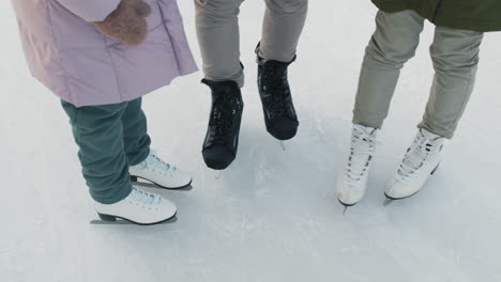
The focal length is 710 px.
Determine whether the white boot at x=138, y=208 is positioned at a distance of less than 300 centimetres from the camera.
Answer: Yes.
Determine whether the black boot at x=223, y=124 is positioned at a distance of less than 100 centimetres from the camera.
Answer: No.
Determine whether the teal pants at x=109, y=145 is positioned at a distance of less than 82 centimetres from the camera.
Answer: No.
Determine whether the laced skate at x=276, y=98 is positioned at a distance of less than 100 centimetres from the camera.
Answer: No.
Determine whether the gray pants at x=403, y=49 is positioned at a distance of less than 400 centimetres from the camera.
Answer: Yes.
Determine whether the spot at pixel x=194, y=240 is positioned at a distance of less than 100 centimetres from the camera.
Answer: No.
